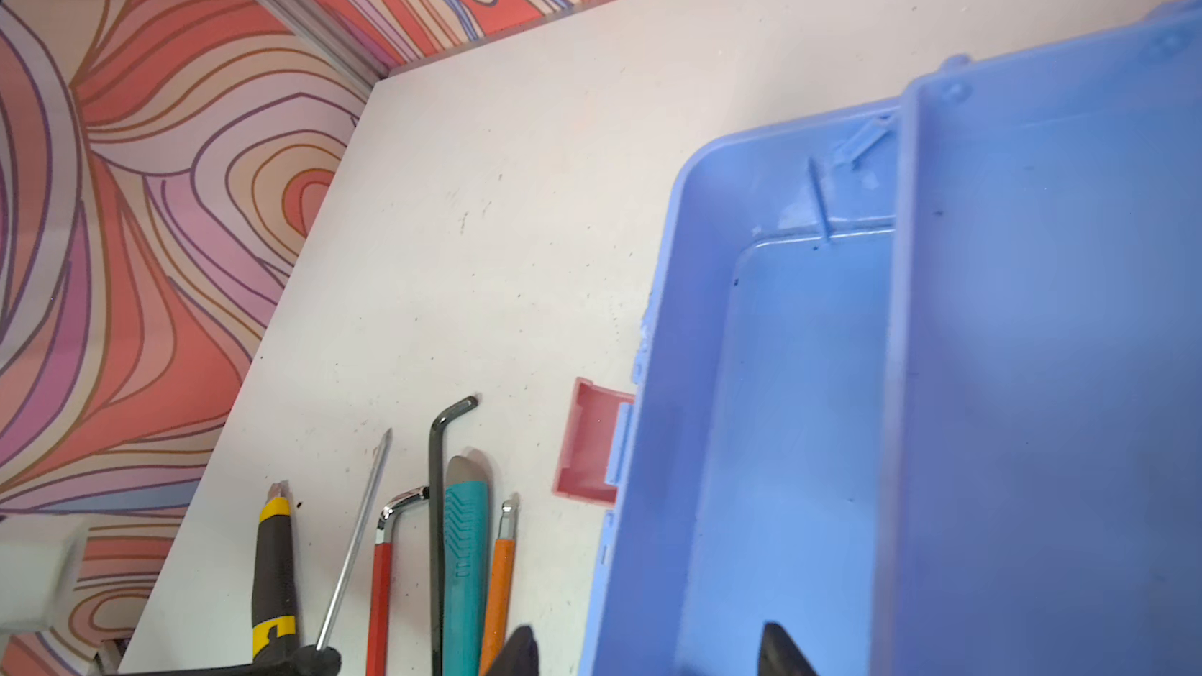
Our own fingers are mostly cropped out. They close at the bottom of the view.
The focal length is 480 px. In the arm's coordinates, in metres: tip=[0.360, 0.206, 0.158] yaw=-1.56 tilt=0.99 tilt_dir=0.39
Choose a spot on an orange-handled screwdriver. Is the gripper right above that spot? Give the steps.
Orange-handled screwdriver: at (501, 577)
Spot straight below the gripper: (795, 626)
Offset right in the picture ≈ -0.168 m
Offset up in the picture ≈ 0.024 m
Picture right, in the arm's axes = (cos(yaw), sin(yaw)) = (cos(-1.56), sin(-1.56)) = (0.011, -1.000)
Picture up, in the arm's axes = (-sin(yaw), cos(yaw)) = (1.000, 0.011)
Move = offset right * picture right + offset up * picture up = -0.168 * (0.011, -1.000) + 0.024 * (1.000, 0.011) = (0.022, 0.168) m
Target = tip + move = (0.360, 0.206) + (0.022, 0.168) = (0.382, 0.374) m
Distance to move = sqrt(0.022^2 + 0.168^2) = 0.169 m
Lined up (within 0.02 m)? 0.169 >= 0.02, so no
